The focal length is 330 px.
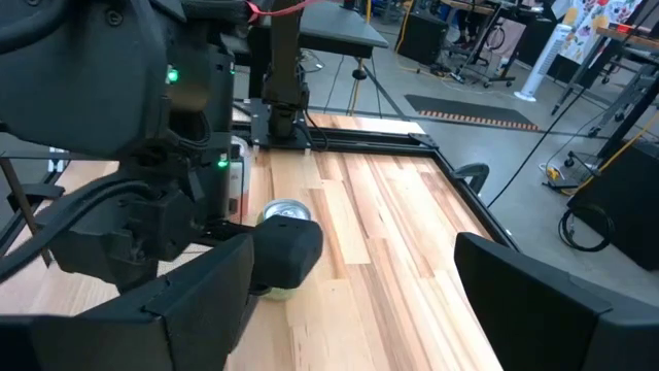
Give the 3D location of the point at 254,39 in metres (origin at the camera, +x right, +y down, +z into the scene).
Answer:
(-0.219, -0.447, 0.998)

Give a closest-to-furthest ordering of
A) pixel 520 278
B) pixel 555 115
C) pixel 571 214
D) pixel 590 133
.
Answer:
pixel 520 278 → pixel 571 214 → pixel 590 133 → pixel 555 115

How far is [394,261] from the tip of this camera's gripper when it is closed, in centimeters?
42.7

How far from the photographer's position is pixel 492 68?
464.3cm

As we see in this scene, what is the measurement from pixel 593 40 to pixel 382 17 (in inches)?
124.54

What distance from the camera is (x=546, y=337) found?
0.069 metres

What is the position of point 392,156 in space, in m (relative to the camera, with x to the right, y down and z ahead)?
(0.152, -0.075, 0.775)

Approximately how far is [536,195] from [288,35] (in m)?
2.531

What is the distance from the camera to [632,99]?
3.195m

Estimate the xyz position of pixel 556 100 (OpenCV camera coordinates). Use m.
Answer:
(3.160, -1.210, 4.545)

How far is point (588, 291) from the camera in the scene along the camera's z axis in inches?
2.58

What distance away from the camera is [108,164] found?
1.836ft

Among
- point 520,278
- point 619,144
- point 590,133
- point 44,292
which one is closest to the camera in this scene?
point 520,278

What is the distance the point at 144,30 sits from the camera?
0.118 meters

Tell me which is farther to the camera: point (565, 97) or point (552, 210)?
point (565, 97)

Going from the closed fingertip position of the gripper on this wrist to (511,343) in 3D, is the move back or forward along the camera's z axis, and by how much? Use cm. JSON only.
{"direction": "back", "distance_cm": 2.9}

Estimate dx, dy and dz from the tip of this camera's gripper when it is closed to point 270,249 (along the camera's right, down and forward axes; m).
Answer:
(-0.044, 0.018, 0.087)

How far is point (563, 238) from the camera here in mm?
2077

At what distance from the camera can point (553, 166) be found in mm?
2893

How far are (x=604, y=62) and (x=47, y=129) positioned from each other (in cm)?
528.1

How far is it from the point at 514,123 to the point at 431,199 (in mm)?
3474

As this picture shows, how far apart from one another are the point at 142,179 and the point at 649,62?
11.116 feet

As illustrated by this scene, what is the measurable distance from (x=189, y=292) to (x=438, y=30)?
5.126 meters

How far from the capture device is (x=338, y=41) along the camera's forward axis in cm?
104.3

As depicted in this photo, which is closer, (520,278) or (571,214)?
(520,278)

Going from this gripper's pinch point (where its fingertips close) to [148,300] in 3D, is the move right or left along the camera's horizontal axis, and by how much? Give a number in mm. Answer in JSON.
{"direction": "left", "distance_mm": 45}

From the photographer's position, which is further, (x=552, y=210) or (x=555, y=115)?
(x=555, y=115)
